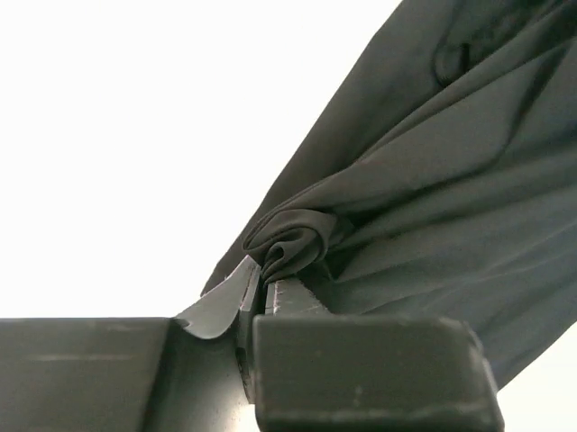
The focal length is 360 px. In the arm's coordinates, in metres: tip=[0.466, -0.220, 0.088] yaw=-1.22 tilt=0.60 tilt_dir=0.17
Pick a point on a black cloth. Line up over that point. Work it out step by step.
Black cloth: pixel (424, 200)
Going straight down, the gripper lands at: (259, 210)
Gap right in the picture ≈ 0.072 m
Gap up in the picture ≈ 0.022 m
Picture right, in the arm's axes = (cos(yaw), sin(yaw)) = (cos(-1.22), sin(-1.22)) = (0.344, -0.939)
Picture up, in the arm's axes = (-sin(yaw), cos(yaw)) = (0.939, 0.344)
Move = gap right × picture right + gap up × picture up = 0.072 × (0.344, -0.939) + 0.022 × (0.939, 0.344) = (0.045, -0.060) m
Goal = tip + move = (0.466, -0.220) + (0.045, -0.060) = (0.511, -0.280) m
Distance to move = √(0.045² + (-0.060)²) = 0.075 m
Lined up already (within 0.02 m)? 0.075 ≥ 0.02, so no
